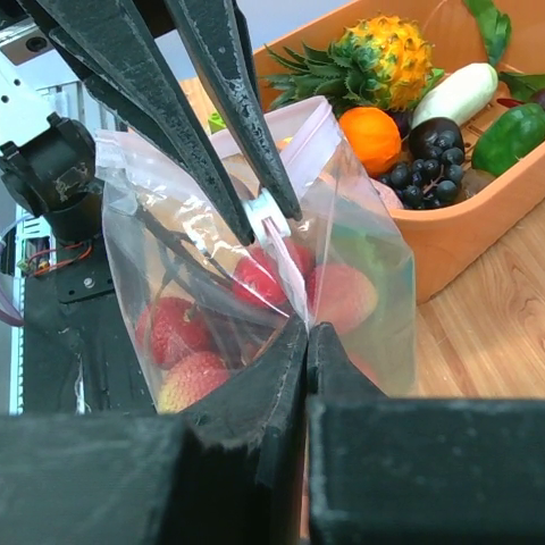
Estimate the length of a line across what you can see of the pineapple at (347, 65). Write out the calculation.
Real span: about 15.0 cm
Endpoints: (287, 69), (431, 61)
Span in the image = sqrt((431 - 287)^2 + (69 - 61)^2) = 144 px
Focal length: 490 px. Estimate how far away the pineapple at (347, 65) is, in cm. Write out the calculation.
Distance from the camera = focal length * real span / span in the image = 490 * 15.0 / 144 = 51.0 cm
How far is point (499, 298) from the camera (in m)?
0.50
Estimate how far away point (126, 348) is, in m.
0.48
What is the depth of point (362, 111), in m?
0.47
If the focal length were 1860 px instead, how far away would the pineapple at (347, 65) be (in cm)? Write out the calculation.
Distance from the camera = focal length * real span / span in the image = 1860 * 15.0 / 144 = 193.8 cm
